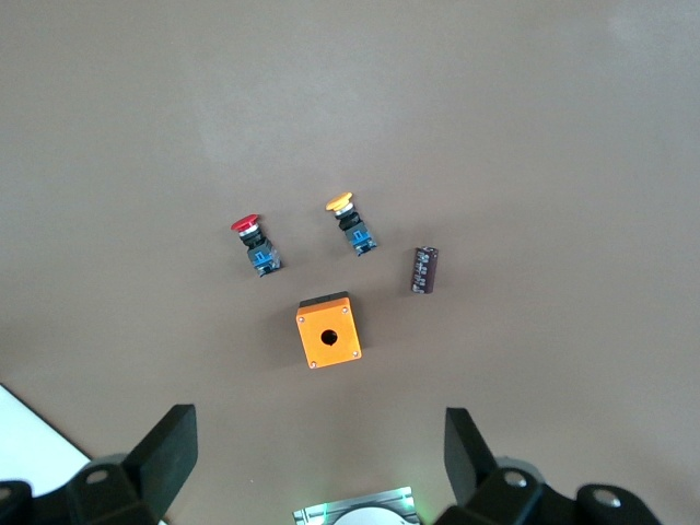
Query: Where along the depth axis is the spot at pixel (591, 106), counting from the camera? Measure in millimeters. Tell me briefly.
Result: Depth: 565 millimeters.
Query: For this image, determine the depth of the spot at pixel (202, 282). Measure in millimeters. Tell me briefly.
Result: Approximately 596 millimeters.
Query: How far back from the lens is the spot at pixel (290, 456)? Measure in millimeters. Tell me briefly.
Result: Depth: 670 millimeters.
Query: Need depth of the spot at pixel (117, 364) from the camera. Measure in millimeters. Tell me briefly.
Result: Roughly 619 millimeters from the viewpoint.
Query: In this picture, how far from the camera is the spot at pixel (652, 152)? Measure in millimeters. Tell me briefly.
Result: Somewhere near 584 millimeters.
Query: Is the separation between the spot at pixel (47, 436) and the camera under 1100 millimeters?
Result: Yes.
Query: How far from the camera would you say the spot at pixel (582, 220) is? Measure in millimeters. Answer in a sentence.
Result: I'd say 602 millimeters.
